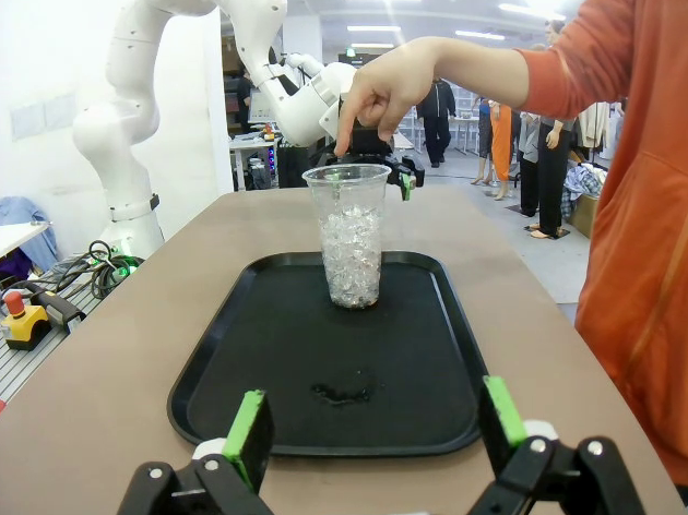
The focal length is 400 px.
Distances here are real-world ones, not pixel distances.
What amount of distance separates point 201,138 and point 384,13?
388.3 cm

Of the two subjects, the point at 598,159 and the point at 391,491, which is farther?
the point at 598,159

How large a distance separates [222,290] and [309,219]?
274mm

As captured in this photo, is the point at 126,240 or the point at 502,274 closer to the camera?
the point at 502,274

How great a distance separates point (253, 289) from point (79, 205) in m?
2.063

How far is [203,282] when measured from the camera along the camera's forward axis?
50.3 centimetres

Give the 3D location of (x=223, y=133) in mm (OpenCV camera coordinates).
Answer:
(-613, -637, 1909)

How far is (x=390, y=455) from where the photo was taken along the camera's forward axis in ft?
0.770

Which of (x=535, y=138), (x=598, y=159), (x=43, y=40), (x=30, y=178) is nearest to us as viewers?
(x=43, y=40)

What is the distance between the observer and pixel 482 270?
0.473 m

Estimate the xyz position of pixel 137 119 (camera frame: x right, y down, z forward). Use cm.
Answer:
(-43.9, -29.8, 73.8)

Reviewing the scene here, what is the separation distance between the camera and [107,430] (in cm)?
26.0

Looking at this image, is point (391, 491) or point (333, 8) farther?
point (333, 8)

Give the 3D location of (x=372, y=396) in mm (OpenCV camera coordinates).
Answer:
(23, 107, 293)

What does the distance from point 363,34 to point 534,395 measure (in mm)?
5495

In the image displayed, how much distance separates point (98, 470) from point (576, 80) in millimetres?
608

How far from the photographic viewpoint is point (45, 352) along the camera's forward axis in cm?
54.5

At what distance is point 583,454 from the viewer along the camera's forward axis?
0.264 feet

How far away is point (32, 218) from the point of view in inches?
72.39

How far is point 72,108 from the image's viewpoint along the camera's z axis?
171.5 cm

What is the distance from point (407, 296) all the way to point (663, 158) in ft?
1.008

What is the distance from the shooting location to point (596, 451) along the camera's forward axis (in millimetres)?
81

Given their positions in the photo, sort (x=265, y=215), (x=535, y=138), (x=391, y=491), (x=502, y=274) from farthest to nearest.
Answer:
(x=535, y=138)
(x=265, y=215)
(x=502, y=274)
(x=391, y=491)
